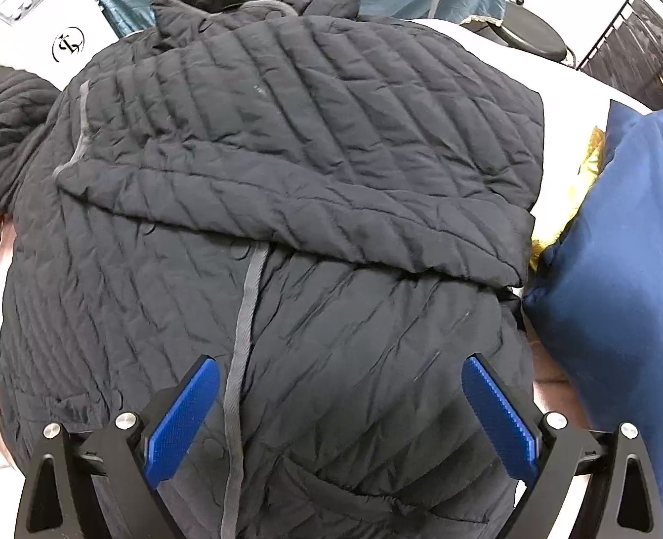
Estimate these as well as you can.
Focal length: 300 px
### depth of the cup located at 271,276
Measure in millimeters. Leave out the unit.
not in frame

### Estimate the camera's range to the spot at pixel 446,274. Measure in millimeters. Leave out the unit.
167

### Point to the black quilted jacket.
289,186

